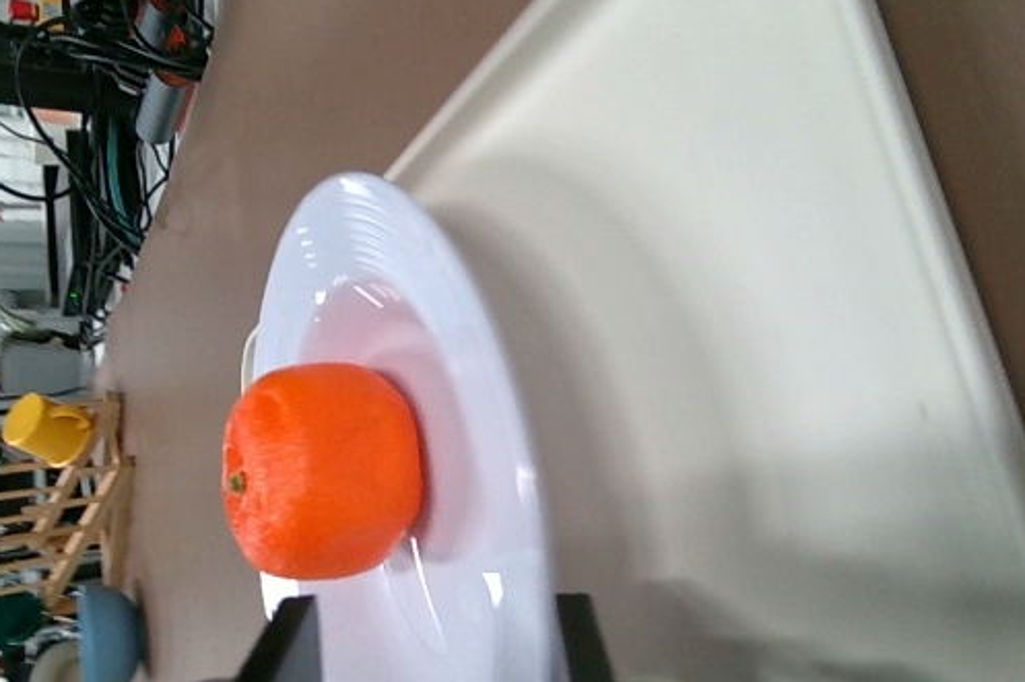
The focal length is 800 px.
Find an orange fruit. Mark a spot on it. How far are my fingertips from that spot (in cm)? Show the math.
Where the fingertips would meet: at (435, 631), depth: about 16.4 cm
Orange fruit: at (320, 452), depth: about 24.7 cm
Ahead = object depth - fingertip depth = 24.7 - 16.4 = 8.3 cm
Right of the fingertips: about -4.1 cm
Down from the fingertips: about -2.5 cm
Total distance = sqrt(ahead^2 + right^2 + down^2) = sqrt(8.3^2 + (-4.1)^2 + (-2.5)^2) = 9.6 cm
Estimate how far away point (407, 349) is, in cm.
27.3
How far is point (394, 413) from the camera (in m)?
0.265
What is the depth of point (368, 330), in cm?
28.5
